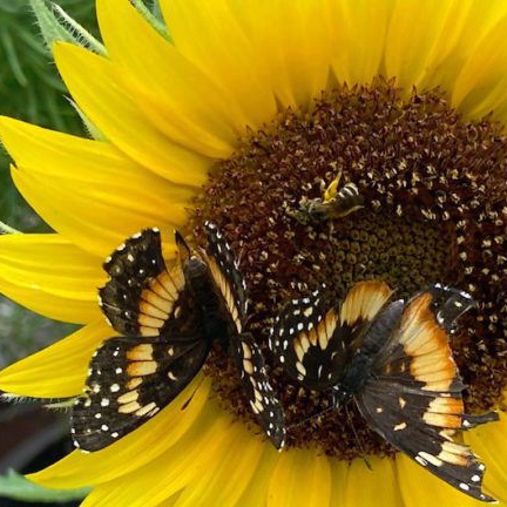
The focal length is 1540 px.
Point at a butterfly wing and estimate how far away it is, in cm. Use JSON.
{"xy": [240, 338], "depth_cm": 26.0}
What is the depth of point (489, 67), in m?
0.28
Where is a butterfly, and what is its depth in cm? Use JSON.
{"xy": [389, 370], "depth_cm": 26.3}
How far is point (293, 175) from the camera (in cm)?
29.0
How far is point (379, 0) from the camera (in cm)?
27.4
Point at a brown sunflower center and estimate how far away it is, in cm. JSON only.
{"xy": [390, 240], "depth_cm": 30.1}
